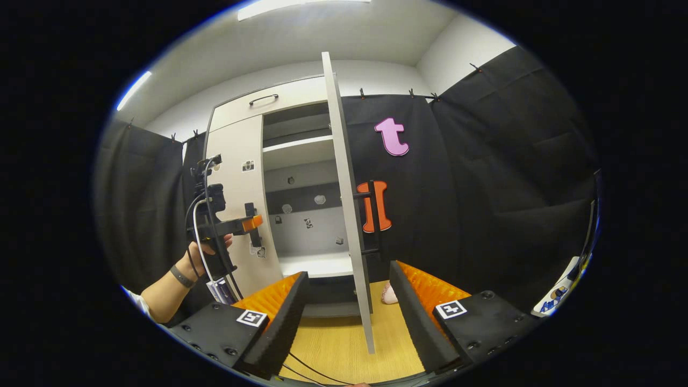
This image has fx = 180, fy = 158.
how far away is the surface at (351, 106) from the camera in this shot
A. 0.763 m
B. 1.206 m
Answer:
B
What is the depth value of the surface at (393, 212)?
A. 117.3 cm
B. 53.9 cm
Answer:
A
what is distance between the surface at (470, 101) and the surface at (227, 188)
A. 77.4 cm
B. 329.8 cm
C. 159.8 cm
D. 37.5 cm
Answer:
C
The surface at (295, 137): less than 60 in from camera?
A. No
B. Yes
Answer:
B
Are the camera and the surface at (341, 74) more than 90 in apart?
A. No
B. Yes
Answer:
A
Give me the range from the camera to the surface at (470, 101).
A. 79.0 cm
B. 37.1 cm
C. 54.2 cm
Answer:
A
